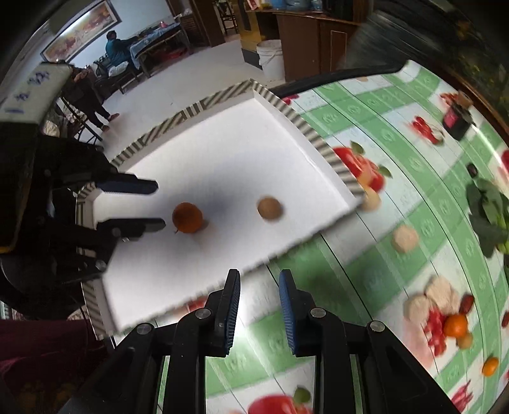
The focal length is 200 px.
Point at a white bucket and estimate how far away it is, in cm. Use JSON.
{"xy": [272, 59], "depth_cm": 123.1}
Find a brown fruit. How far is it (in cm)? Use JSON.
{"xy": [269, 208], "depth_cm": 18.1}
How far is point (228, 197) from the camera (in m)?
0.210
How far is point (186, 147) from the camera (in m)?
0.244
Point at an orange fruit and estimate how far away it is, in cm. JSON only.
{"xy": [187, 217], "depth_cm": 18.1}
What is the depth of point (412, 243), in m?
0.147
